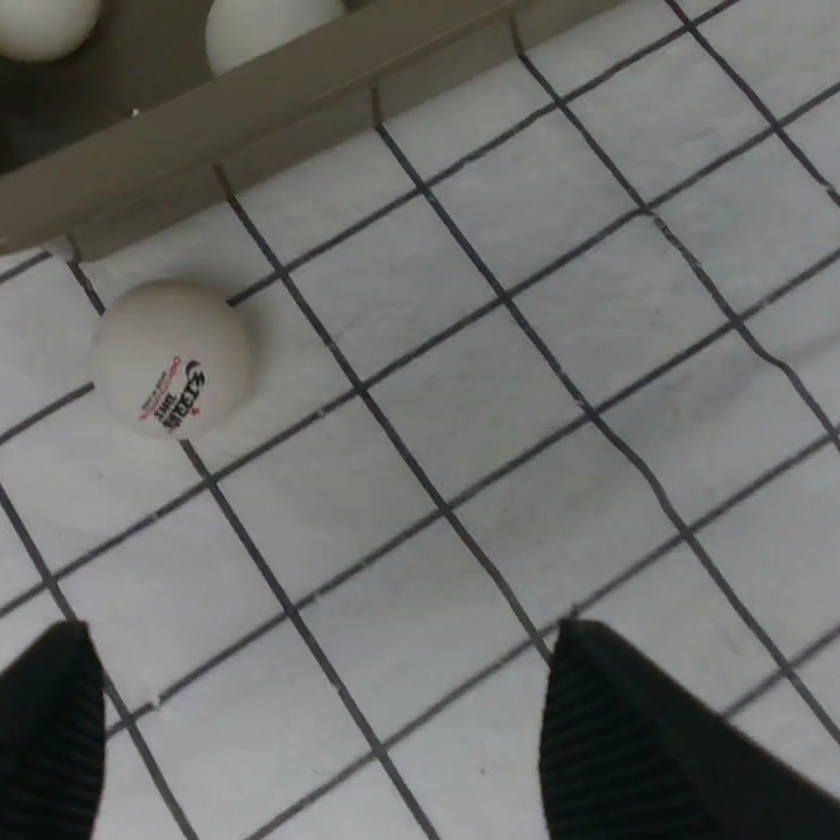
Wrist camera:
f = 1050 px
For the ball at (172, 351), the width is 3.9 cm.
The range from the camera to the ball at (172, 351) is 25.3 cm.
